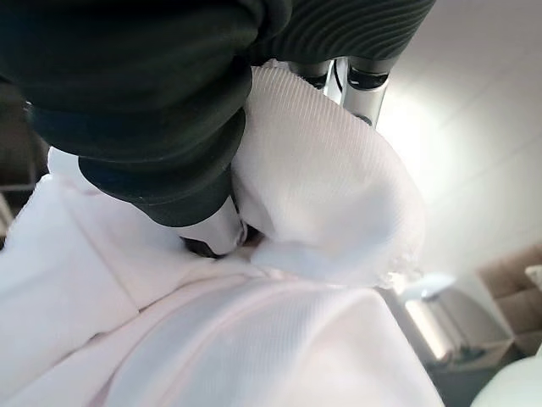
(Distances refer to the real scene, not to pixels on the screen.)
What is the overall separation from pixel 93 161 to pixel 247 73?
4.3 cm

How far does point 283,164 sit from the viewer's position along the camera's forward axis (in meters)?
0.069

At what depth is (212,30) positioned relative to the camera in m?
0.049

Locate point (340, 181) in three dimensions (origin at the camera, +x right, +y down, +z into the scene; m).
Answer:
(0.021, -0.009, 0.069)

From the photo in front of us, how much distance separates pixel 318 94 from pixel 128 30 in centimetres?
4.7

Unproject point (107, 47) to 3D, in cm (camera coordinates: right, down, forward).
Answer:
(-2.4, -2.7, 4.2)

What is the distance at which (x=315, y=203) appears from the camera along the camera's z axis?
7.2 cm

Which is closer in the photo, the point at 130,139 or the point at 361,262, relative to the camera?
the point at 130,139

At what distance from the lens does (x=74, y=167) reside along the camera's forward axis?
0.090m

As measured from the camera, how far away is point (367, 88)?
0.121 meters

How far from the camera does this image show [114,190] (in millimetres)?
65

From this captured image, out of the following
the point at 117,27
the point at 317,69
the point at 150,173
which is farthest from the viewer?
the point at 317,69

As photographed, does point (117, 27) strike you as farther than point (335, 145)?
No

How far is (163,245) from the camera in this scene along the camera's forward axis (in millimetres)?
87

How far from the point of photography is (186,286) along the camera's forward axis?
8.8 centimetres

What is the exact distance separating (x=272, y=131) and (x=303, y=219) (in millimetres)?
25

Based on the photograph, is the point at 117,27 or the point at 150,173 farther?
the point at 150,173

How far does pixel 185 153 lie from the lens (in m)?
0.062

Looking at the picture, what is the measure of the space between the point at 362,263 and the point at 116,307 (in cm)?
7.8

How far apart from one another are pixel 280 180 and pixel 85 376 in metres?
0.081

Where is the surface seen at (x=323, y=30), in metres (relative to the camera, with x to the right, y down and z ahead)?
(0.019, -0.054, 0.078)

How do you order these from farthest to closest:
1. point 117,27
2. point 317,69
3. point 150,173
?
point 317,69, point 150,173, point 117,27

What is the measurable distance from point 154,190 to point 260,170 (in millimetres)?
27
